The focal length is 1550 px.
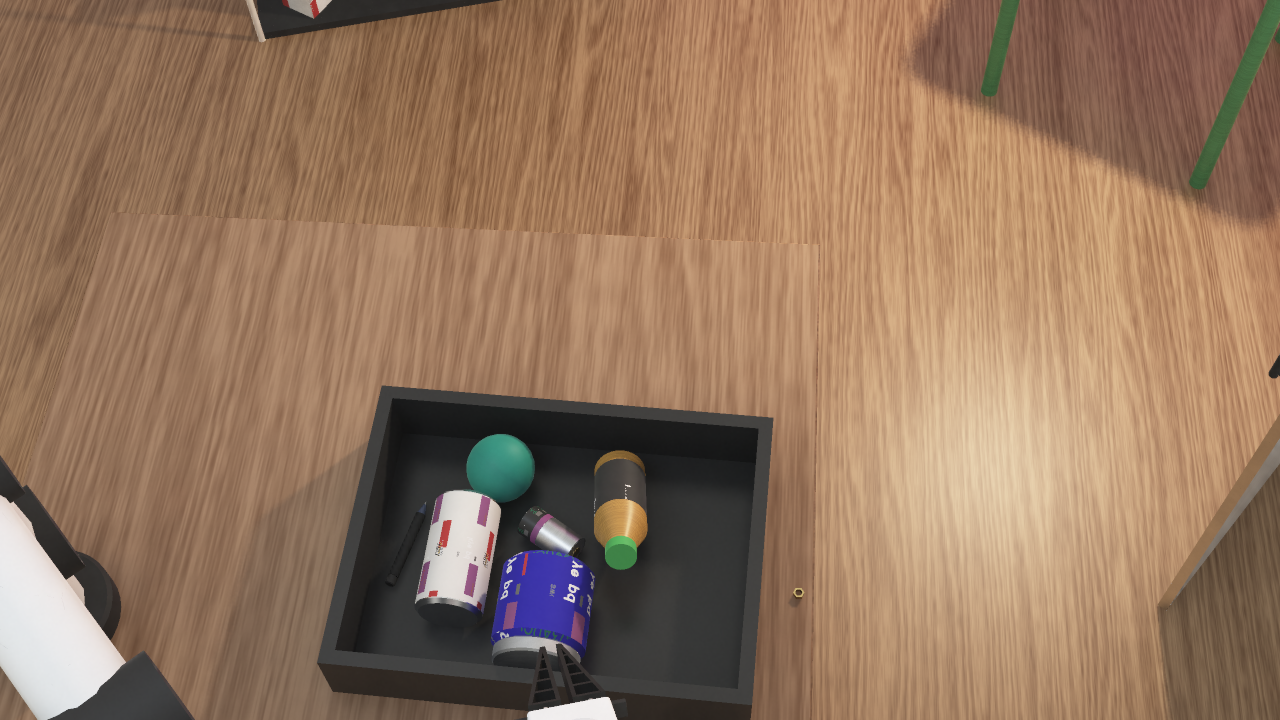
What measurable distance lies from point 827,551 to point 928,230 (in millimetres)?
604

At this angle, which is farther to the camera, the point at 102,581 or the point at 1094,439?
the point at 1094,439

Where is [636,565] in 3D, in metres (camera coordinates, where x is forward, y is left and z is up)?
(1.544, 0.003, -0.205)

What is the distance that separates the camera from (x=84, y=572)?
152.0 cm

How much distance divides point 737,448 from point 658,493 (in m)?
0.09

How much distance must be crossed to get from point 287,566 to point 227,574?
0.06 metres

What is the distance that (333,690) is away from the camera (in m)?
1.48

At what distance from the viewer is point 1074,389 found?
234.4 cm

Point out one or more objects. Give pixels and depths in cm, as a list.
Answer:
- can (458, 558): 148.1 cm
- bottle (620, 507): 147.6 cm

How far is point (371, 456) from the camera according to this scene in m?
1.54

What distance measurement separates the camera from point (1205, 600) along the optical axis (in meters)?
2.16

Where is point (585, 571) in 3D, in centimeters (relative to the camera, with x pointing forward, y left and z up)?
(146.7, 5.2, -20.0)

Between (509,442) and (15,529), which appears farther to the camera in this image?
(509,442)

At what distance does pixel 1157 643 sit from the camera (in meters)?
2.12

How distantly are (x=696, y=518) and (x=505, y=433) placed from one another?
218mm

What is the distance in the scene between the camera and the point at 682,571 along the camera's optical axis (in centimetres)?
154.0

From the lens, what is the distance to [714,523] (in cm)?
156.7
